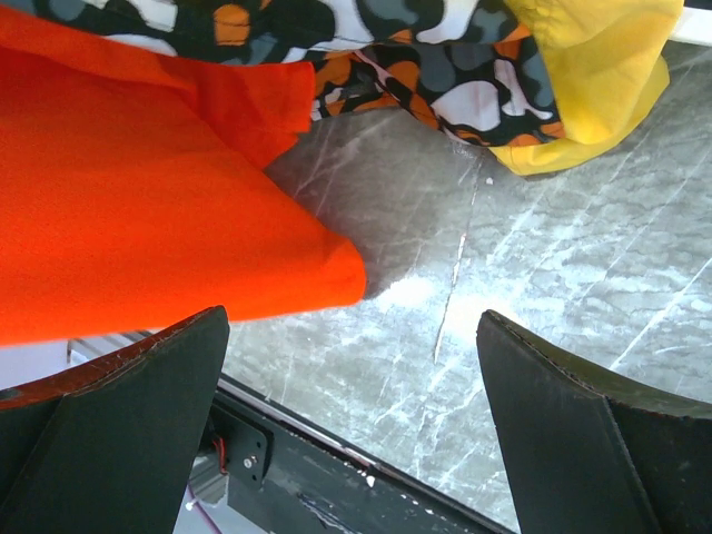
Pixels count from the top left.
Q1. The shorts at (134, 200) vs pixel (681, 356): is the first one nearer the camera? Answer yes or no.
A1. Yes.

Q2. what is distance between the table at (534, 245) and pixel (681, 356)
I need it in millimetres. Answer in a sentence.
A2. It's about 111 millimetres.

Q3. What's the distance from my viewpoint to pixel (248, 414) (millimetres)? Tell me briefly.
A3. Roughly 464 millimetres from the viewpoint.

Q4. If I drew a straight line from the shorts at (134, 200) to pixel (553, 327), how long would it be (millimetres)? Answer in a sentence.
A4. That's roughly 273 millimetres.

Q5. What depth would a depth sensor at the camera report for pixel (399, 75) (millimetres)? Tell me briefly.
A5. Estimated at 268 millimetres.

Q6. What's the z-distance of the table at (534, 245) from the camera (millimetres)? Answer in a sentence.
A6. It's roughly 306 millimetres from the lens.

Q7. quick q: pixel (483, 62) under 310 millimetres from the cam? Answer yes or no.
A7. Yes.

Q8. What's the spatial distance between pixel (248, 414) and pixel (372, 481) (millimetres)? Answer in a sentence.
A8. It comes to 152 millimetres.

